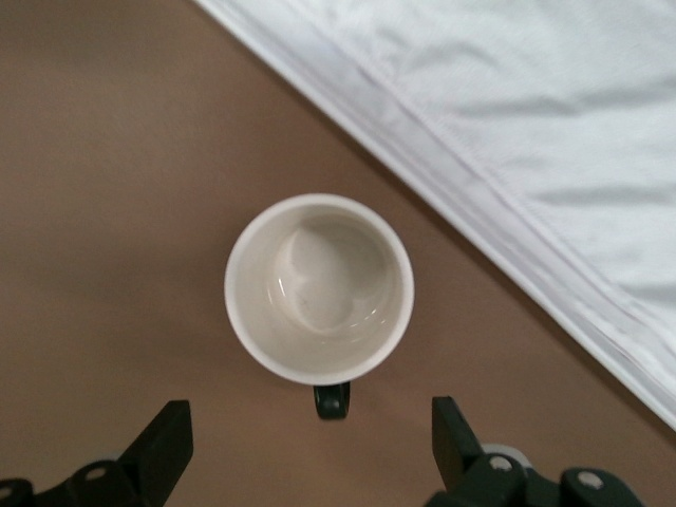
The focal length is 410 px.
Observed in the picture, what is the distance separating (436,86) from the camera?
27.7cm

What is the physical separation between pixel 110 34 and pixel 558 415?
0.416m

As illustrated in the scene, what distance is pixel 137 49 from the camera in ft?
0.975

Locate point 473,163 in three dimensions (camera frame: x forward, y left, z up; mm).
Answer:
(272, -89, 61)

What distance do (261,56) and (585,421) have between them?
334 millimetres

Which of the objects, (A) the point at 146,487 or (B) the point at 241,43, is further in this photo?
(B) the point at 241,43

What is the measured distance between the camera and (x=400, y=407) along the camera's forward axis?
27.9 cm

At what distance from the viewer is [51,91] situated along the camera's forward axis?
30.2 cm

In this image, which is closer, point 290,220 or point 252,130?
point 290,220

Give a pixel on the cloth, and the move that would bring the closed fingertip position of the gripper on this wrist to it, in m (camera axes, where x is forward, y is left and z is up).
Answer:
[527,107], offset (0.108, -0.136, 0.159)

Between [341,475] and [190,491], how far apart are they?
4.39 inches

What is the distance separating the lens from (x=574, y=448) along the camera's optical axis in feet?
0.883

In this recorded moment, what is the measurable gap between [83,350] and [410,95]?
298 millimetres

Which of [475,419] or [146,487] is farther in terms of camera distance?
[475,419]

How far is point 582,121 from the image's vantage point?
26.8 cm

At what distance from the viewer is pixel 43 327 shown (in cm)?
30.3

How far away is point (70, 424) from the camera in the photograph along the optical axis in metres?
0.301

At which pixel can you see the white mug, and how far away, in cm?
(319, 287), 27.5 cm

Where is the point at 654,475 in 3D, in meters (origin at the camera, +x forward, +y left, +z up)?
(0.265, -0.205, -0.144)
